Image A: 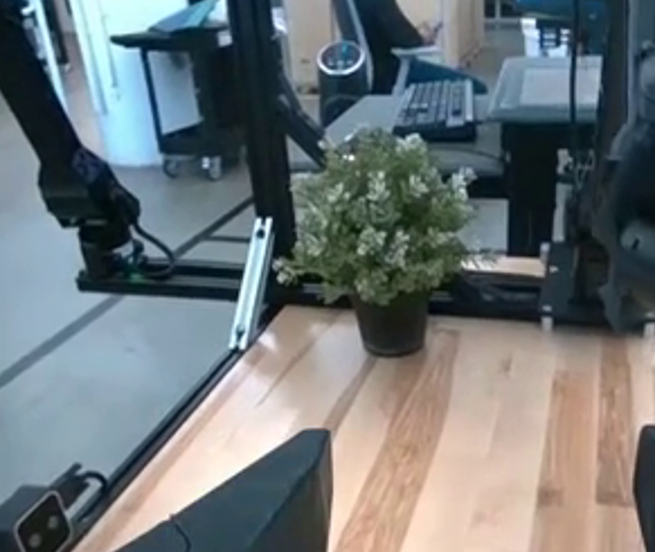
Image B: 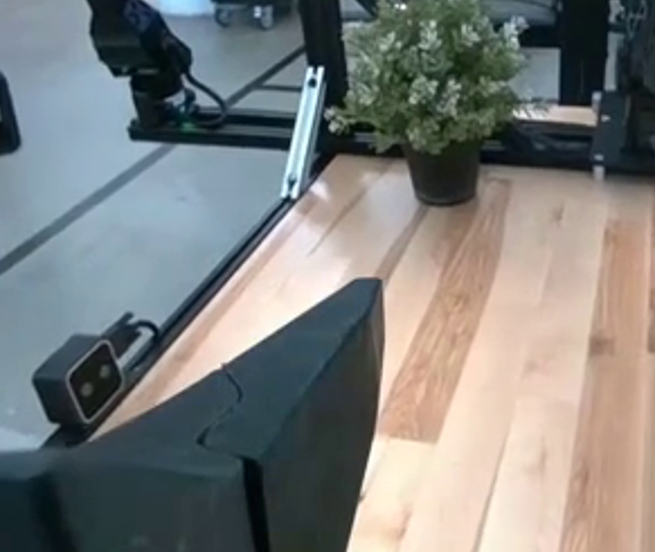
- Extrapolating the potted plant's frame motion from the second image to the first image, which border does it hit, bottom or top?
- Bottom
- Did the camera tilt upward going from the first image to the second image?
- No
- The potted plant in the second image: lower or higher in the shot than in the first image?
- Higher
